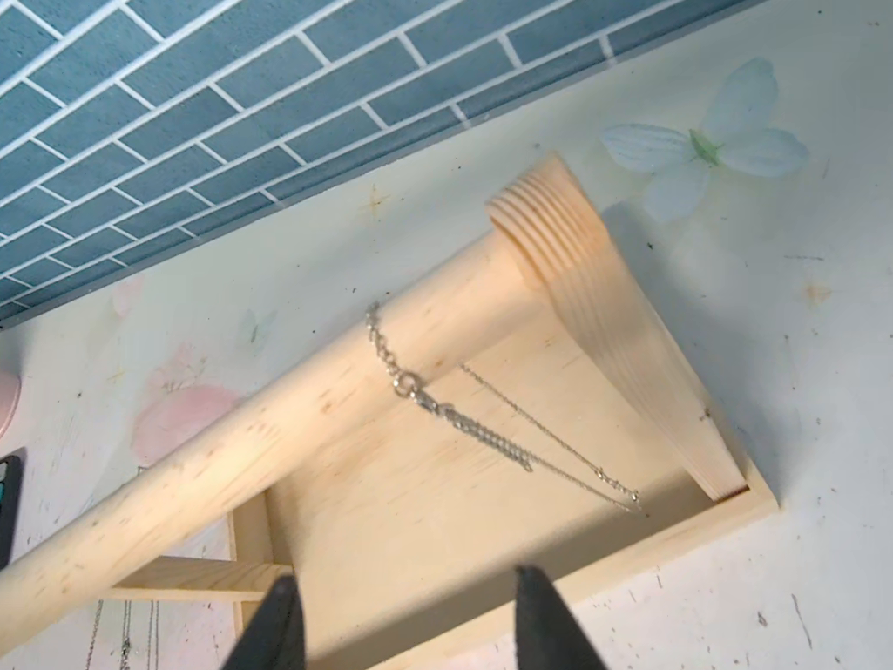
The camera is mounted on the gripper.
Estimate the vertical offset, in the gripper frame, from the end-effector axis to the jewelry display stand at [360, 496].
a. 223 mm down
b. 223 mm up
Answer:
a. 223 mm down
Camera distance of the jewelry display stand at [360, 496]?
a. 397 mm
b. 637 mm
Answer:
a. 397 mm
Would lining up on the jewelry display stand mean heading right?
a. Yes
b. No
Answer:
b. No
